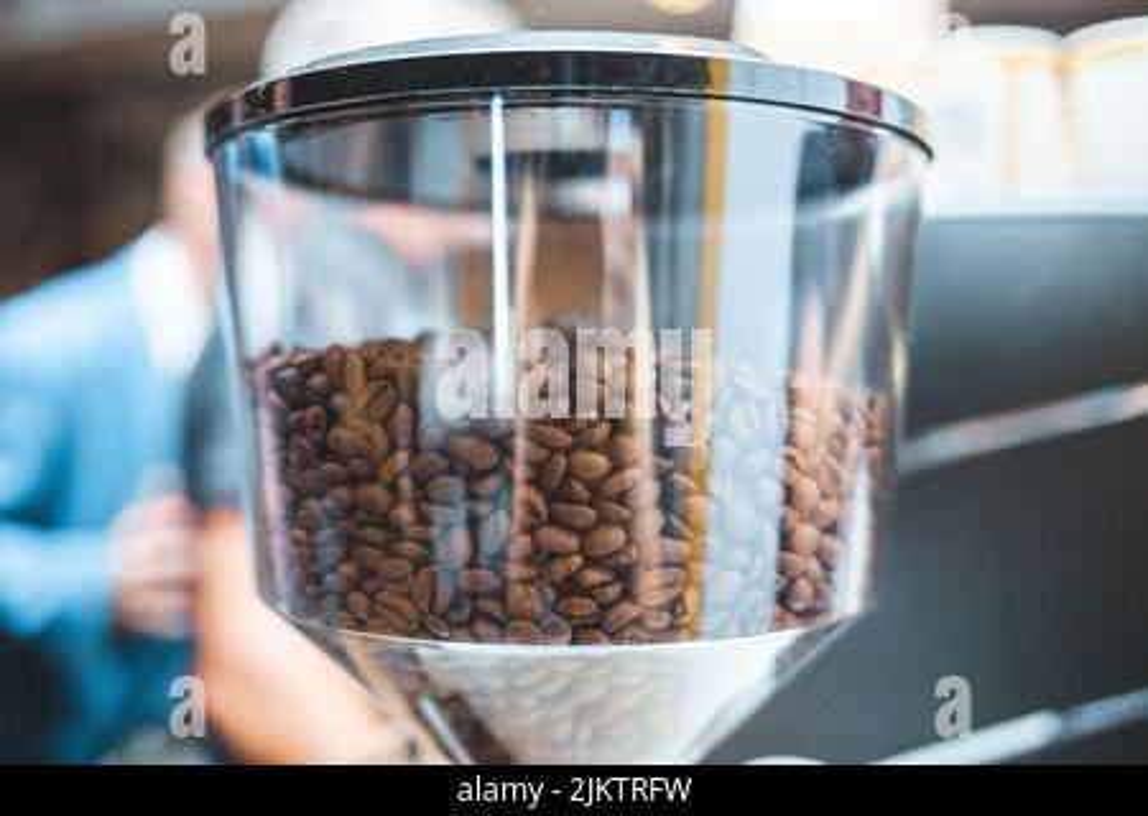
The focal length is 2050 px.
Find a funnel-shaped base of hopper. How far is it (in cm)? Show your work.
Pixel: (577, 694)
Edges: (307, 628), (802, 664)
Size in the image = sqrt((802 - 307)**2 + (664 - 628)**2) = 496 px
Physical size ~ 12.3 cm
Depth = focal length * physical size / size in the image = 2050 * 12.3 / 496 = 50.8 cm
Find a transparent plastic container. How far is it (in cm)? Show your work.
Pixel: (567, 376)
Edges: (531, 34), (613, 758)
Size in the image = sqrt((613 - 531)**2 + (758 - 34)**2) = 729 px
Physical size ~ 17.5 cm
Depth = focal length * physical size / size in the image = 2050 * 17.5 / 729 = 49.2 cm
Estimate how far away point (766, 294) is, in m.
0.50
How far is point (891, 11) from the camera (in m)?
0.58
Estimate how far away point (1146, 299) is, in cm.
57.8
